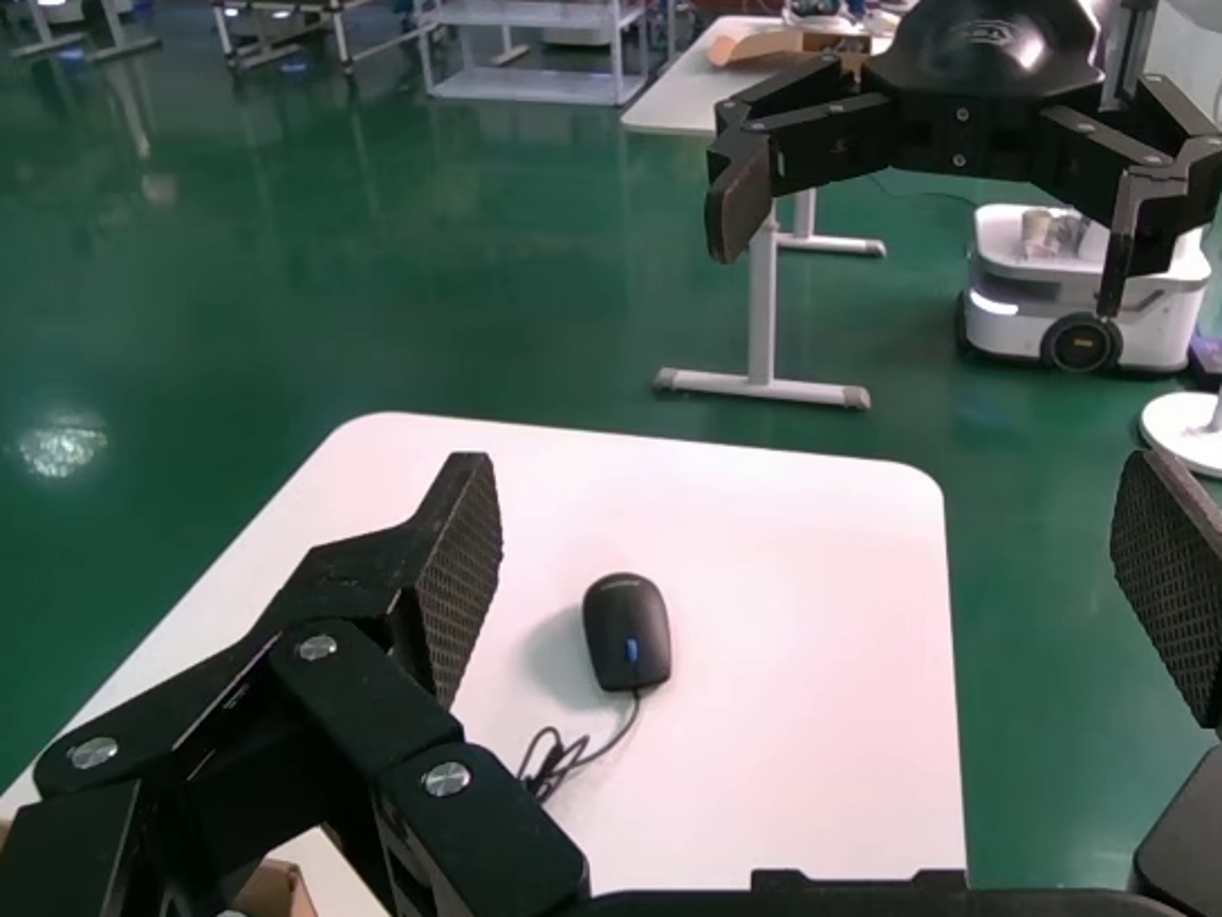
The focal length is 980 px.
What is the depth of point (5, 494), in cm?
198.7
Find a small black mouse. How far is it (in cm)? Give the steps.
Pixel: (626, 619)
Opposite edges: (619, 575), (635, 688)
Apparent size = sqrt((635 - 619)**2 + (688 - 575)**2) = 114 px
Actual size ~ 7.3 cm
Depth = focal length * actual size / apparent size = 980 * 7.3 / 114 = 62.8 cm
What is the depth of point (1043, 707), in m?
1.643
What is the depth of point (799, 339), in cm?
263.3
